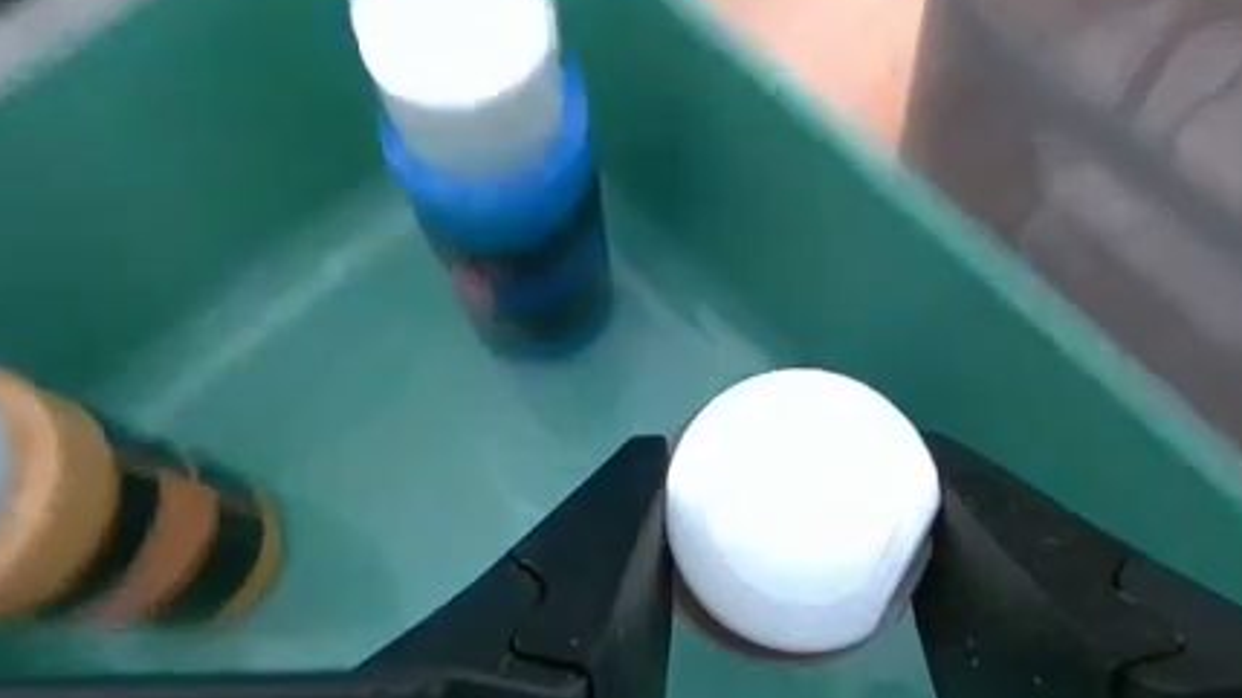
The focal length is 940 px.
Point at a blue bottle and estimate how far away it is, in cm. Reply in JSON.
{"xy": [516, 207], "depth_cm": 14.8}
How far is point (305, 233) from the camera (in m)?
0.214
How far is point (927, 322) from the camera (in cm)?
16.1
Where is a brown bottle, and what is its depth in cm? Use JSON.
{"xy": [76, 508], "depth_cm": 13.2}
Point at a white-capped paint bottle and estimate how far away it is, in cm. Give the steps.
Position in the image: (803, 505)
Edge pixels: (764, 655), (831, 373)
Size in the image = sqrt((831 - 764)^2 + (655 - 373)^2) = 290 px
Physical size: about 2.7 cm
Distance from the camera = focal length * physical size / size in the image = 940 * 2.7 / 290 = 8.8 cm
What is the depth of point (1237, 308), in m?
0.153
